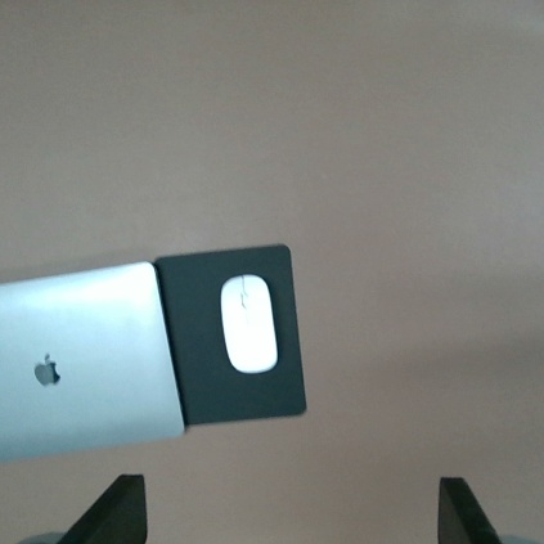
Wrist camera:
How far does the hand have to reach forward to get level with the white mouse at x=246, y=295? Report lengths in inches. 16.8
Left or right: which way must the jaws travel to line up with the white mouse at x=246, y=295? left
